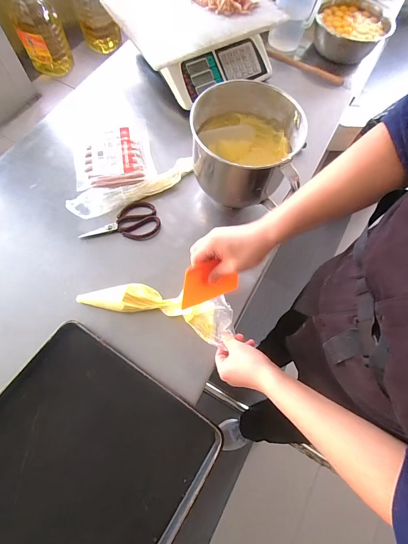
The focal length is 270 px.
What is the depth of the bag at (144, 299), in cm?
57.4
